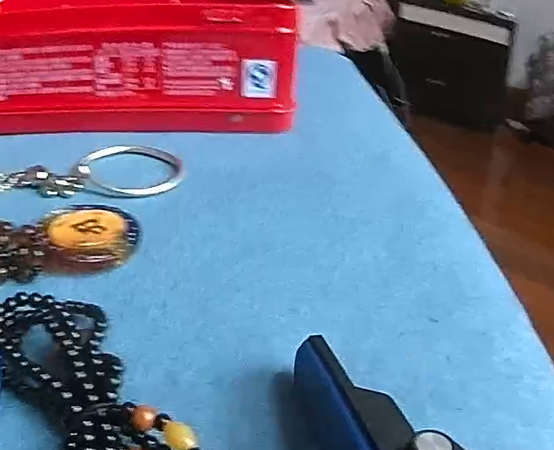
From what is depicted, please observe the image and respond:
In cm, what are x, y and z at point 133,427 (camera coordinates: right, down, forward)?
(-2.6, 4.0, 9.1)

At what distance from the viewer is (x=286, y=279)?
16.3 cm

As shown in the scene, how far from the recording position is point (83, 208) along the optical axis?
0.600 feet

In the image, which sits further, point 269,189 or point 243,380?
point 269,189

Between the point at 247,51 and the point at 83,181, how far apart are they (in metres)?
0.10

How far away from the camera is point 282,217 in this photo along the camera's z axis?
0.20 m

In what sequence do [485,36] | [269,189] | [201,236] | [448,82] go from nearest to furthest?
[201,236] < [269,189] < [485,36] < [448,82]

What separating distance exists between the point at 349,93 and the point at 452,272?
8.40 inches

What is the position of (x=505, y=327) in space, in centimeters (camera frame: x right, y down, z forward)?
(7.6, 3.2, 15.1)

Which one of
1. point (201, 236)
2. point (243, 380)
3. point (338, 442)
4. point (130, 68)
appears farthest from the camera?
point (130, 68)

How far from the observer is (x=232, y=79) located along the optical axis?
0.25m

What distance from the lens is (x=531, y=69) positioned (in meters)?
1.89

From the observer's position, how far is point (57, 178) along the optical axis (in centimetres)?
19.9

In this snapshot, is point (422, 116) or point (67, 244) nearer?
point (67, 244)

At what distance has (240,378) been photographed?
125mm

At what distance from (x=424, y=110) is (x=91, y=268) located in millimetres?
2042

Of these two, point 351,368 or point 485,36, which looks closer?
point 351,368

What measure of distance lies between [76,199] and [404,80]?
2003 millimetres

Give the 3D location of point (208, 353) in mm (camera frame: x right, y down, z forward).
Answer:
(-17, 34, 131)

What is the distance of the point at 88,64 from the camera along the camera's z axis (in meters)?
0.23

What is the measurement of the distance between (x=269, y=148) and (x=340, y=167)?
3.7 centimetres

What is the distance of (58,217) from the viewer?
0.533 ft

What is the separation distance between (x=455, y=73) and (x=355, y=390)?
6.685ft
